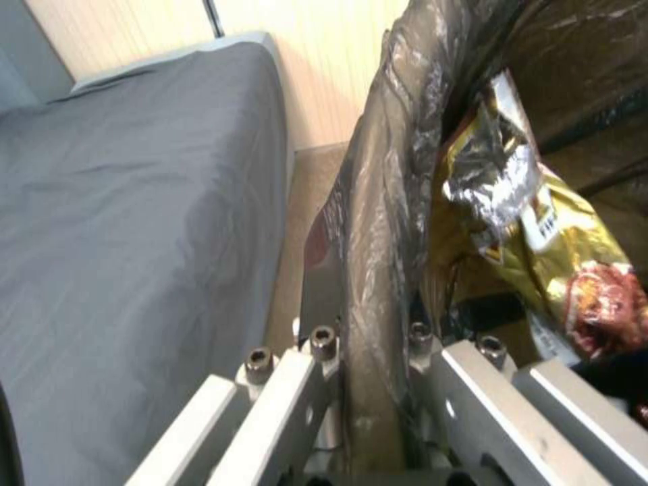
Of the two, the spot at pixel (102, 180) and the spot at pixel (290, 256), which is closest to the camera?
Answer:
The spot at pixel (102, 180), I think.
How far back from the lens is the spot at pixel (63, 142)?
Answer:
Somewhere near 62.0 cm.
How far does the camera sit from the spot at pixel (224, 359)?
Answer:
About 40.2 cm from the camera.
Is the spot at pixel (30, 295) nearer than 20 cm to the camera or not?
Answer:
no
